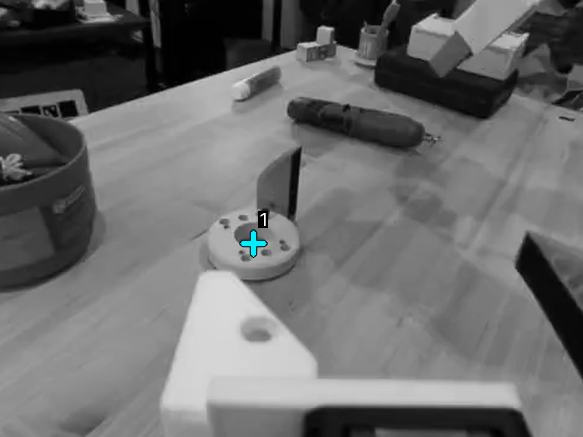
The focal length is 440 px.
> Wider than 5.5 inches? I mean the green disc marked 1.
no
